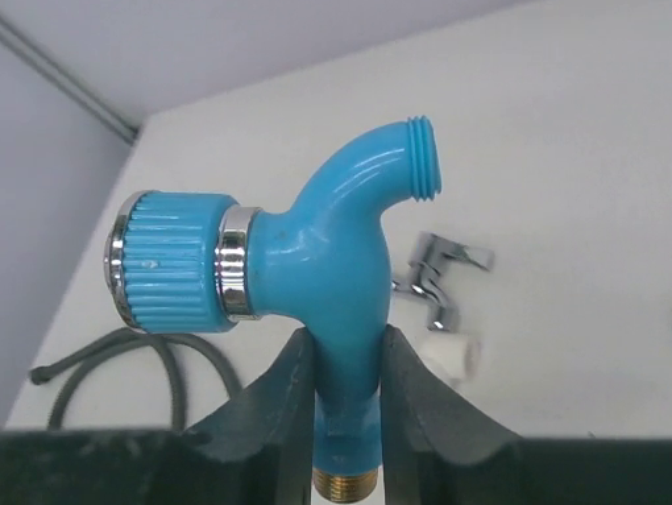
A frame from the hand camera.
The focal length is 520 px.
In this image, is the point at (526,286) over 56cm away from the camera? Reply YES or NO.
NO
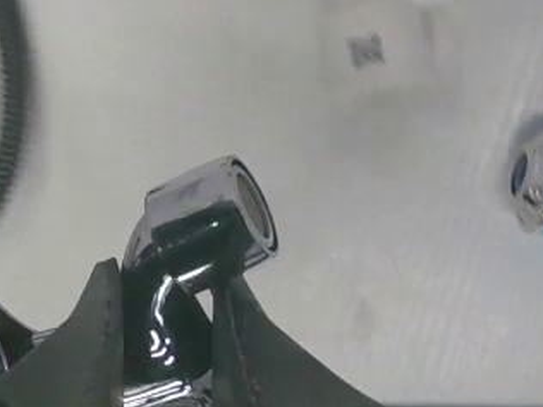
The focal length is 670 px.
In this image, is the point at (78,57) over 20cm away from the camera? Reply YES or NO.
YES
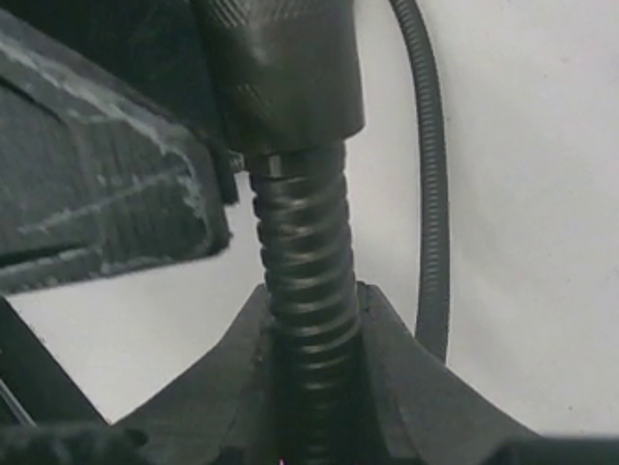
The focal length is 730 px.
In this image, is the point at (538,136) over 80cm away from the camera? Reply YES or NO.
NO
